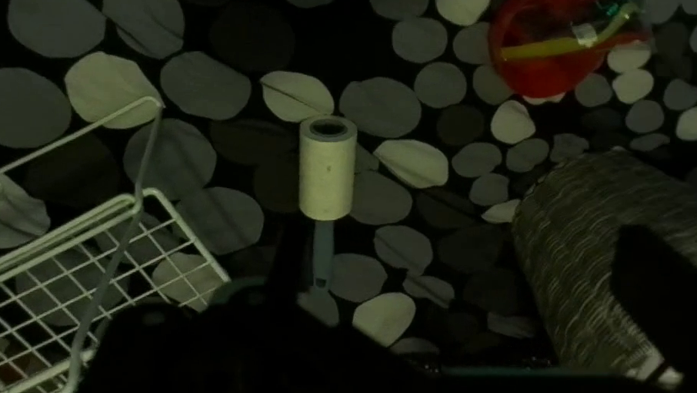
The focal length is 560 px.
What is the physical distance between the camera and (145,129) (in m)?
0.61

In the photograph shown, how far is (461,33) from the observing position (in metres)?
0.58

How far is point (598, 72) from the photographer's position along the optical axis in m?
0.61

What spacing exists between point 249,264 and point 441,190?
0.26 meters

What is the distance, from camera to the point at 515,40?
1.881ft

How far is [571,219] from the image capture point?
1.959ft

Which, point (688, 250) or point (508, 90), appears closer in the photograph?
point (688, 250)

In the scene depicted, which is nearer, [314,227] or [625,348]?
[625,348]

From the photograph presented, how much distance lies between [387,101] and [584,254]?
0.26 metres

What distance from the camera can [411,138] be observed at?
642 millimetres

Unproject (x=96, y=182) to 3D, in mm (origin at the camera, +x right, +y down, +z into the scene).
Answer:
(-289, -17, 651)

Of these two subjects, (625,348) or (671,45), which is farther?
(671,45)

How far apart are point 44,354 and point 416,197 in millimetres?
509

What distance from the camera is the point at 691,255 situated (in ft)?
1.53

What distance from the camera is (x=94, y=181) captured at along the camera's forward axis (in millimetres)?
650

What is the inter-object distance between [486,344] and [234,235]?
1.283ft

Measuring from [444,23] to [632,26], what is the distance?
0.609ft

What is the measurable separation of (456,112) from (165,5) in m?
0.32

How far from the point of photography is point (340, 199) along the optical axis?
63.2 centimetres

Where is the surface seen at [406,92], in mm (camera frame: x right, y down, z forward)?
(63, -113, 610)

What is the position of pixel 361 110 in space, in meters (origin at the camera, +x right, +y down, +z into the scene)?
(0.014, -0.095, 0.618)
